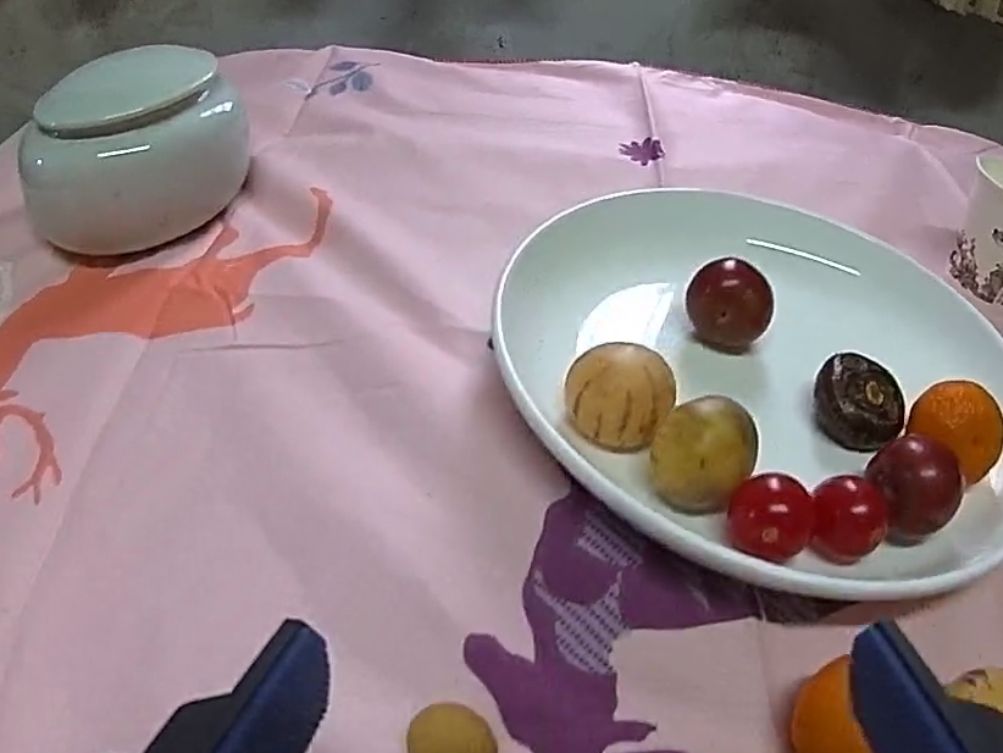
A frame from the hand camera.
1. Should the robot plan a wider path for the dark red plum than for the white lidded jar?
no
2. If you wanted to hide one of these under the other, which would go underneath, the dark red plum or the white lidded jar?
the dark red plum
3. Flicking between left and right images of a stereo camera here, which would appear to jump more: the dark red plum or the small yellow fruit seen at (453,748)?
the small yellow fruit
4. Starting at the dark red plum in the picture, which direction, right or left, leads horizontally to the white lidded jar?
left
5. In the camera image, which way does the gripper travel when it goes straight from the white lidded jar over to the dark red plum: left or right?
right
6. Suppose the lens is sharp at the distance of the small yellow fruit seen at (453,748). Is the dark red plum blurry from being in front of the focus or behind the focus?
behind the focus
